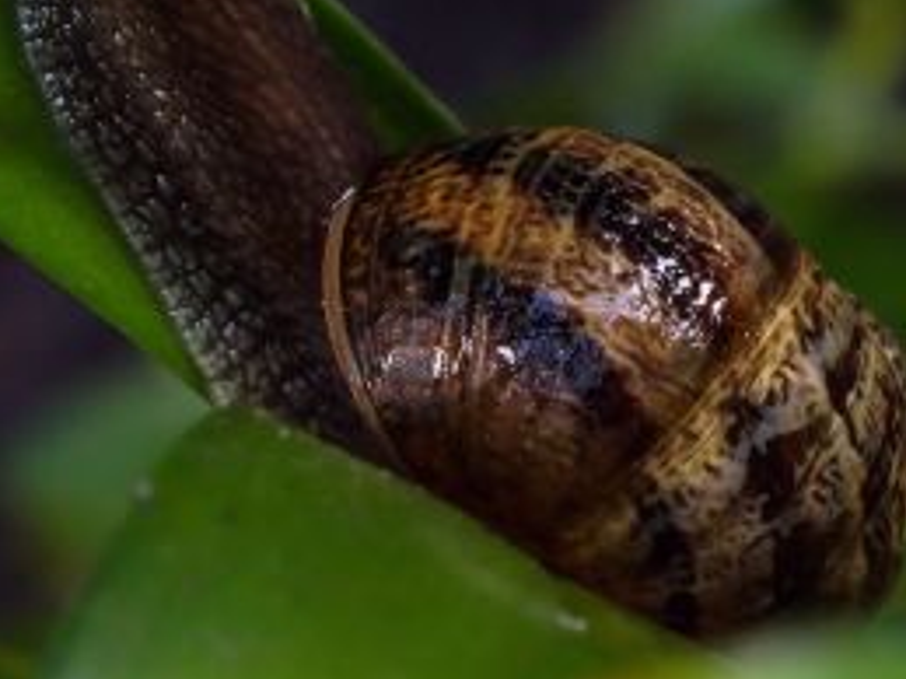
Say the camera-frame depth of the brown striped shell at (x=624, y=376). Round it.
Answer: 17 centimeters
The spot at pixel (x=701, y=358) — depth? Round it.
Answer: 17 centimeters
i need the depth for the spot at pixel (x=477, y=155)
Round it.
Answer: 17 centimeters
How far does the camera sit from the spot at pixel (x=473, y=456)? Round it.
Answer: 17 centimeters
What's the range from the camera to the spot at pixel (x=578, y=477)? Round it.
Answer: 17 centimeters
